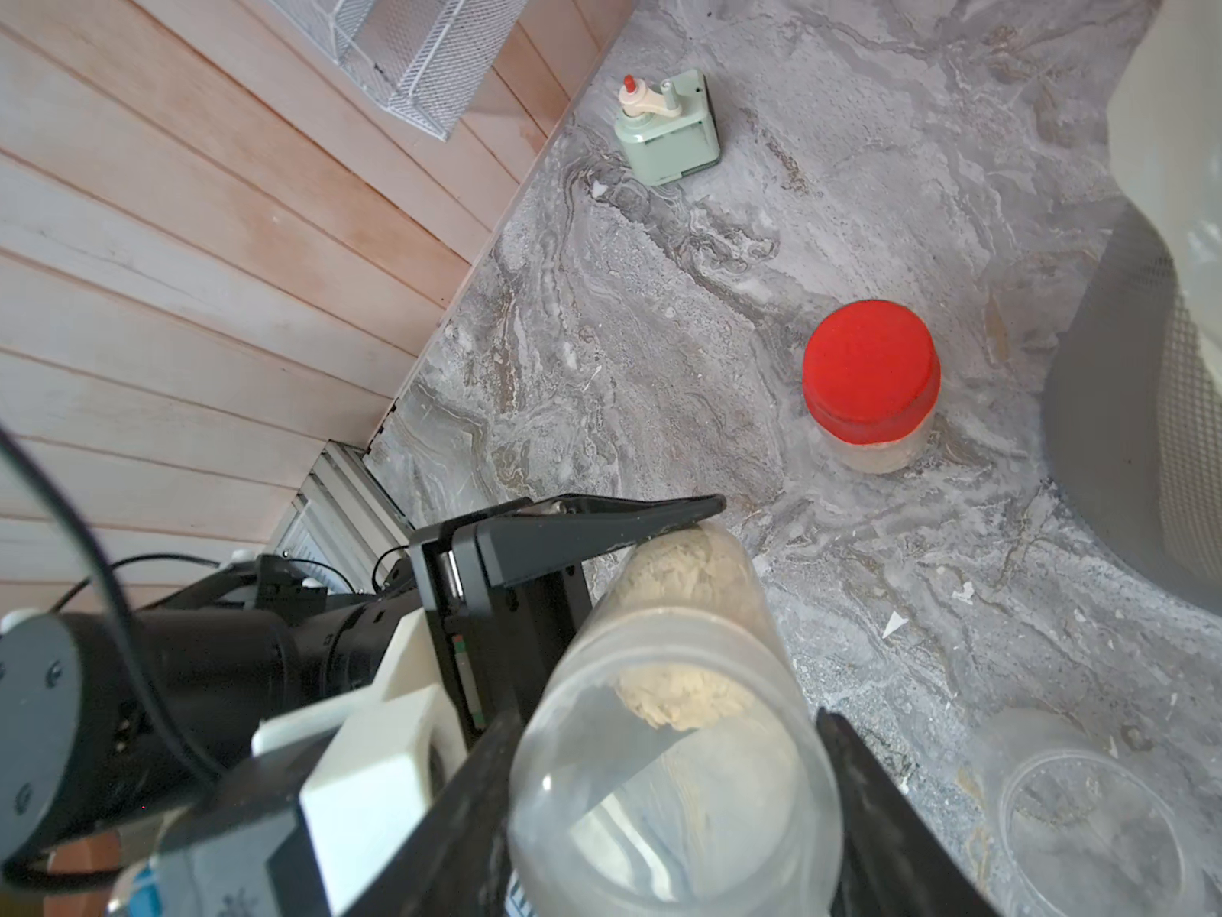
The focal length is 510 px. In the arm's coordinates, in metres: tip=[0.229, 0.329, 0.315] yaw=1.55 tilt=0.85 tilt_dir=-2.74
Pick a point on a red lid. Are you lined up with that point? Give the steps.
Red lid: pixel (869, 374)
Going straight down, the gripper lands at: (678, 744)
Error right in the image ≈ 0.031 m
Error up in the image ≈ 0.134 m
Image right, in the arm's axes = (cos(yaw), sin(yaw)) = (cos(1.55), sin(1.55)) = (0.021, 1.000)
Image up, in the arm's axes = (-sin(yaw), cos(yaw)) = (-1.000, 0.021)
Move = error right × image right + error up × image up = 0.031 × (0.021, 1.000) + 0.134 × (-1.000, 0.021) = (-0.133, 0.034) m
Goal = tip + move = (0.229, 0.329) + (-0.133, 0.034) = (0.096, 0.363) m
Distance to move = √((-0.133)² + 0.034²) = 0.137 m
Lined up (within 0.02 m)? 0.137 ≥ 0.02, so no
